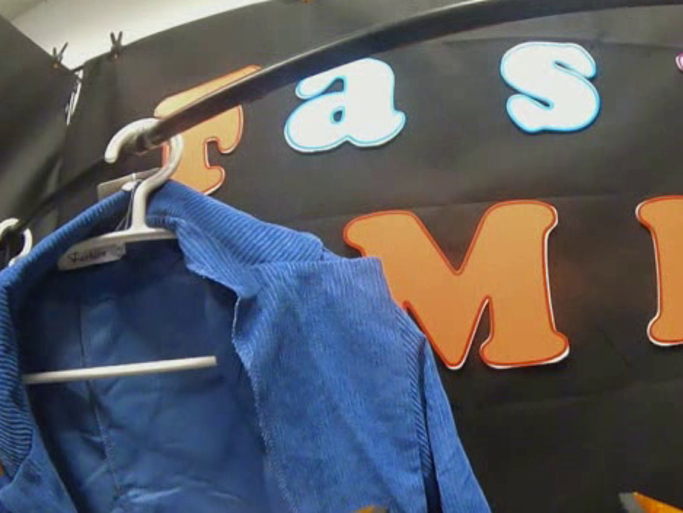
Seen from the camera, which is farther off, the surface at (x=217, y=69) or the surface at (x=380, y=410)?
the surface at (x=217, y=69)
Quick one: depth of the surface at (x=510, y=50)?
34.1 in
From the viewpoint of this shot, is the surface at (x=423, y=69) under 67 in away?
yes
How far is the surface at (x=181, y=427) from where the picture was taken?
13.4 in
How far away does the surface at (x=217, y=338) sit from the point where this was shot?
12.4 in
